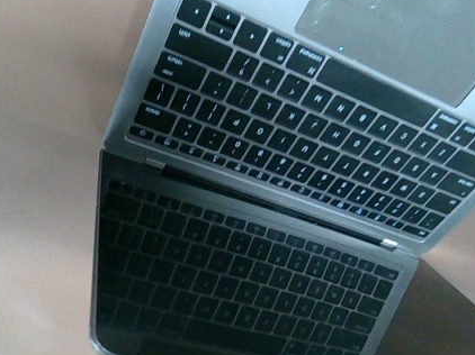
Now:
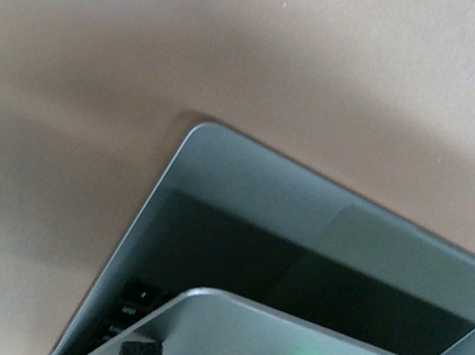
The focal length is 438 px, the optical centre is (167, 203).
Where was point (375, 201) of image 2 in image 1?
out of view
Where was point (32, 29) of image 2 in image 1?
out of view
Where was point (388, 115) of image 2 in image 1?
out of view
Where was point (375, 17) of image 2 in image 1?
out of view
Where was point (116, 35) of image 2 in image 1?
out of view
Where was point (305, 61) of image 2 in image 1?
out of view
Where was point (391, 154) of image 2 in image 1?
out of view
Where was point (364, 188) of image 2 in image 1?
out of view
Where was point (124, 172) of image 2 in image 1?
out of view
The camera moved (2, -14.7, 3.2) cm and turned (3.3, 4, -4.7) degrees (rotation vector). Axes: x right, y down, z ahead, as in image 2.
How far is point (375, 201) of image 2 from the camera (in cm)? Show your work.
Match in image 1: out of view, so can't triangulate
Depth by eye ≈ 21.3 cm
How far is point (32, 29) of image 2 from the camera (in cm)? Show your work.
Match in image 1: out of view, so can't triangulate
Depth by eye ≈ 16.1 cm
